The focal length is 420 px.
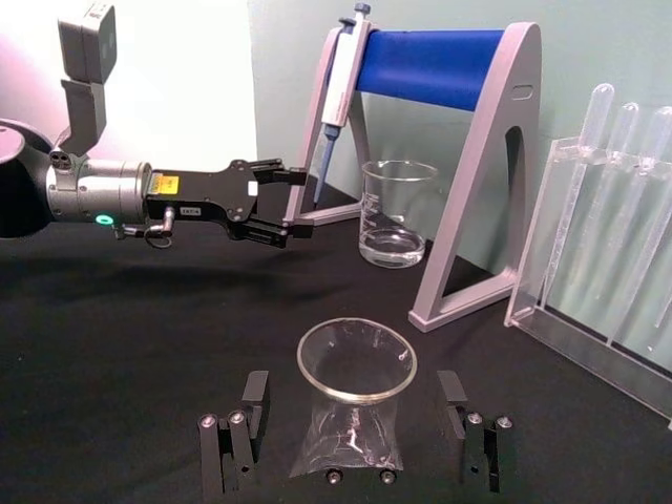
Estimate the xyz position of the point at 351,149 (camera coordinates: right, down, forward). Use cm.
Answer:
(3.1, -17.8, 71.6)

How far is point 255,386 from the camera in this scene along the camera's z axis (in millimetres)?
151

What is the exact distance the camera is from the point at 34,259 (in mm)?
510

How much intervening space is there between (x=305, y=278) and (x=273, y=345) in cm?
12.5

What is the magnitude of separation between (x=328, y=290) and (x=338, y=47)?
0.926 ft

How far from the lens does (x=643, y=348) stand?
14.87 inches

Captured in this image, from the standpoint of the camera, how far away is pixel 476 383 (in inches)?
13.48

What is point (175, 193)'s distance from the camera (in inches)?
14.26

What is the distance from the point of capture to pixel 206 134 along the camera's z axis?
102.6 centimetres

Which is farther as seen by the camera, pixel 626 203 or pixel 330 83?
pixel 330 83

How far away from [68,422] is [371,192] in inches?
14.24

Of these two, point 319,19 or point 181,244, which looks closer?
point 181,244

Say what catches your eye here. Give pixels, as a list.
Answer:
- flask (354, 419)

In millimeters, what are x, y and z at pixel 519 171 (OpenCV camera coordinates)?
(179, -78, 397)

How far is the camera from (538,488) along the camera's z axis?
0.858 ft

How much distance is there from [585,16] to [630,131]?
0.134 meters

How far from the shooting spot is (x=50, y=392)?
1.046 ft

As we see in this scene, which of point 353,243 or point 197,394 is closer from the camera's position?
point 197,394
